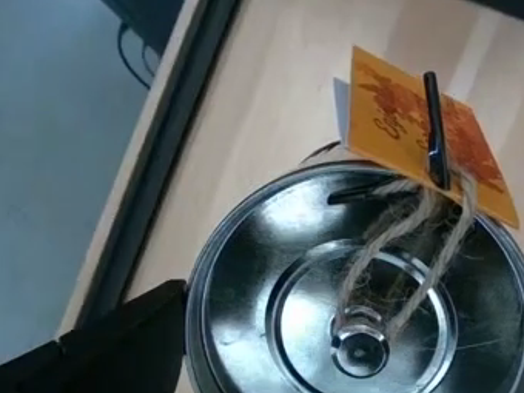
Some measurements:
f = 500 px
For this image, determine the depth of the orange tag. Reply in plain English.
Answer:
It's about 3.9 in away.
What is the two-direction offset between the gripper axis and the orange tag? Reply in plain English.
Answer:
0.2 in right and 1.6 in up in the gripper's own frame.
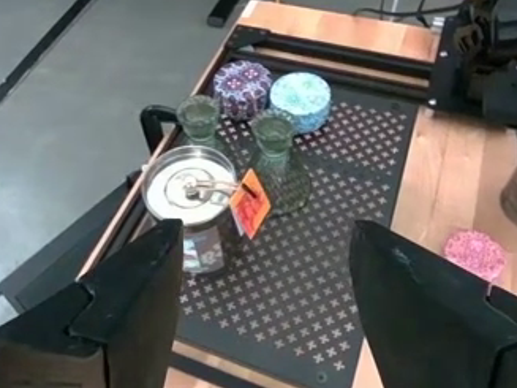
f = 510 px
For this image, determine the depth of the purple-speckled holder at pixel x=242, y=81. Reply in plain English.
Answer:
It's about 21.5 in away.
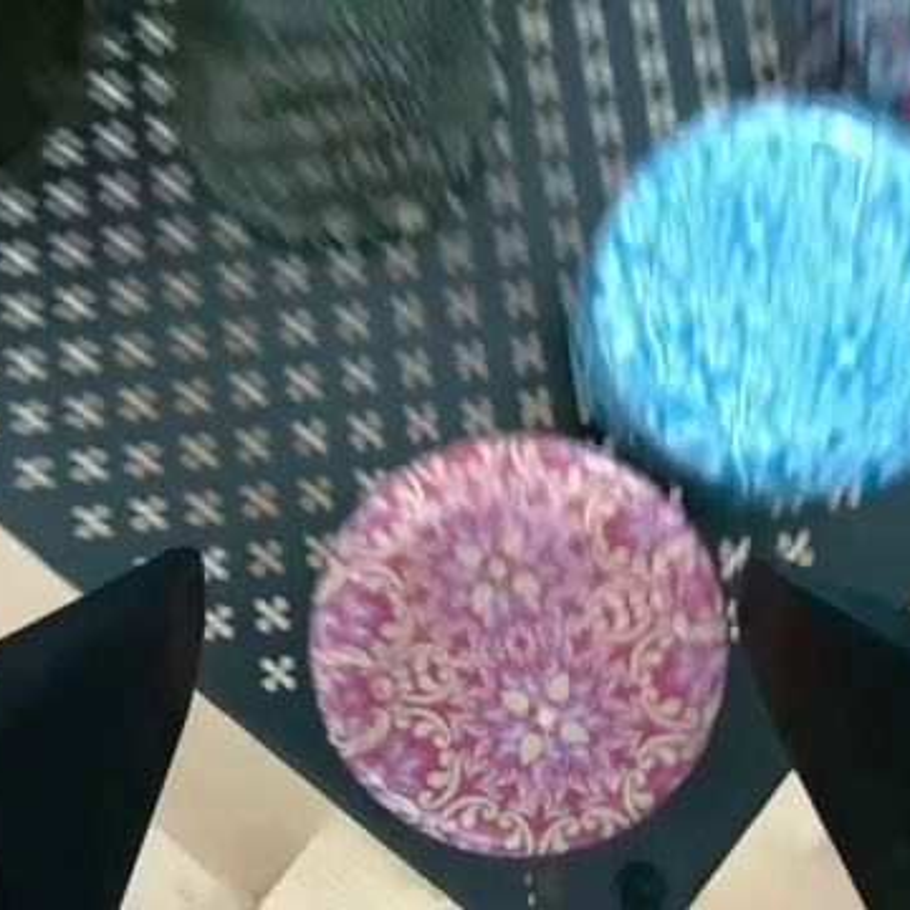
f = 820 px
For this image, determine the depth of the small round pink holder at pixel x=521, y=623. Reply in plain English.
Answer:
It's about 4.8 in away.
